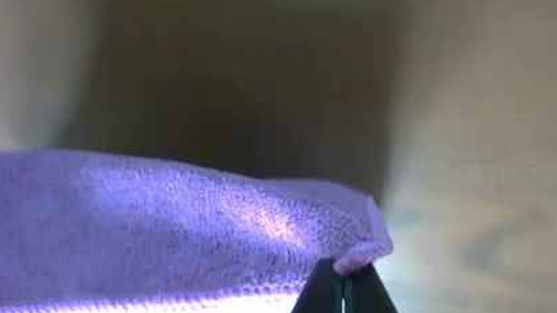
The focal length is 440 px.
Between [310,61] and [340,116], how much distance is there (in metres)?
0.044

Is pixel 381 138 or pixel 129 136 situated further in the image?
pixel 129 136

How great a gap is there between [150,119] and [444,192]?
0.223m

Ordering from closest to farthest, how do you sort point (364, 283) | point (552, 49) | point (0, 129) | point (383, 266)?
1. point (364, 283)
2. point (552, 49)
3. point (383, 266)
4. point (0, 129)

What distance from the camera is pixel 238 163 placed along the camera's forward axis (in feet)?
1.098

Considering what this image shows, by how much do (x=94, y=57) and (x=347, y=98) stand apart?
7.40 inches

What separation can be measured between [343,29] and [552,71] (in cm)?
14.7

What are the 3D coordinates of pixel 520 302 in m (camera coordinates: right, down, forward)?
(0.181, 0.109, 0.314)

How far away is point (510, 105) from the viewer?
0.286m

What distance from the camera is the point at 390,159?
31.1 centimetres

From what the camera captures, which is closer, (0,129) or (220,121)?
(220,121)

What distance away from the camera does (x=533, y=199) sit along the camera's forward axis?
296 mm

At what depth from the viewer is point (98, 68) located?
340mm

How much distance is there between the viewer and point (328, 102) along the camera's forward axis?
31.1 centimetres

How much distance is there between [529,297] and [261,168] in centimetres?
22.1

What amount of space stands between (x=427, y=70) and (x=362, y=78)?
46 millimetres

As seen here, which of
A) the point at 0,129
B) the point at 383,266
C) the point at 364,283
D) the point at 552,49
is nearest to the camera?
the point at 364,283

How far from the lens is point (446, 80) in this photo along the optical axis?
29.1 cm

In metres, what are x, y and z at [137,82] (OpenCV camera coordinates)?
(-0.102, -0.055, 0.336)

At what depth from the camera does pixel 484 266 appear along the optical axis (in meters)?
0.314

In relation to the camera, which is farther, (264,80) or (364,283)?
(264,80)

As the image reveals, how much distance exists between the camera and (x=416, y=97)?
0.978ft

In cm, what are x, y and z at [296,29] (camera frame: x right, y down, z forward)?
(1.3, -8.9, 30.5)
